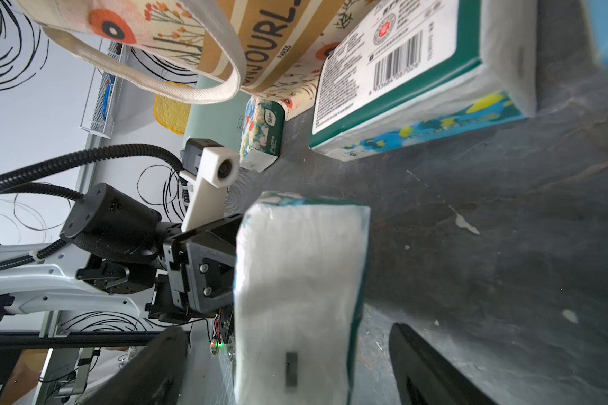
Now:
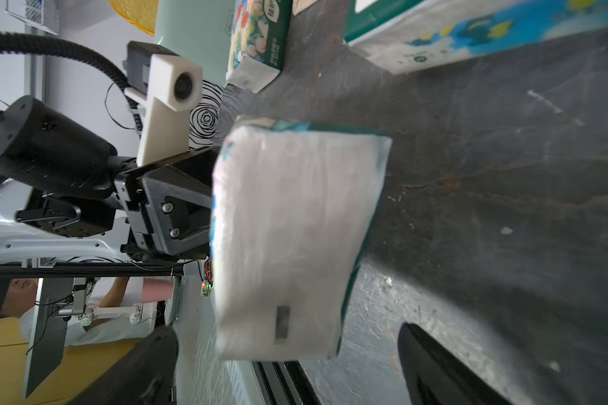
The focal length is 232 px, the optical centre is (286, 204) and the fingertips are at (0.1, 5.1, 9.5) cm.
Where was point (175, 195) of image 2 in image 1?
[211, 257]
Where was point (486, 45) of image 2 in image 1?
[380, 148]
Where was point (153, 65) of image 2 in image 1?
[204, 154]
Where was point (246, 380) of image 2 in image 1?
out of view
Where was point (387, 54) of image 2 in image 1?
[334, 152]
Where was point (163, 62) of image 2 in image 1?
[211, 152]
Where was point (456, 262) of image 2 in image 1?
[387, 272]
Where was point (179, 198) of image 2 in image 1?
[214, 259]
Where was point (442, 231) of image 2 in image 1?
[379, 254]
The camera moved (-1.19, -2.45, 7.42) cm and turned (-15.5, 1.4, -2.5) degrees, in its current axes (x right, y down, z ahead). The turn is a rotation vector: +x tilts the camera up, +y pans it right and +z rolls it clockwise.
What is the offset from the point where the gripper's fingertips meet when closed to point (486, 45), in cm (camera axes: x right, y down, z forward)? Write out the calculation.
Match in image 1: (380, 148)
Lens distortion: small
With the camera's turn undone = (380, 148) rotated by (15.5, -1.4, 2.5) degrees = (387, 81)
Parallax in x = 387 − 486 = -99 px
Pixels from centre = 387 − 286 = 101 px
Depth = (focal length × move right − pixels from centre × move ahead) / parallax = (232 × (-1.19) − 101 × 7.42) / (-99) = (-276.08 − 749.42) / (-99) = -1025.5 / (-99) = 10.4 cm
Right of the camera ≈ 9.0 cm
Down from the camera ≈ -6.7 cm
From the fingertips = (right, down, depth) − fingertips = (9.0, -6.7, 10.4) − (0.1, 5.1, 9.5) = (8.9, -11.8, 0.9) cm
Between the fingers? no
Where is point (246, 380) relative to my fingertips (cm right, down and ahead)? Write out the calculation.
Match in image 1: out of view, so can't triangulate
Depth ≈ 28.5 cm
Right of the camera ≈ -4.9 cm
Down from the camera ≈ 20.3 cm
From the fingertips = (right, down, depth) − fingertips = (-4.9, 20.3, 28.5) − (0.1, 5.1, 9.5) = (-5.0, 15.2, 19.0) cm
Between the fingers? no
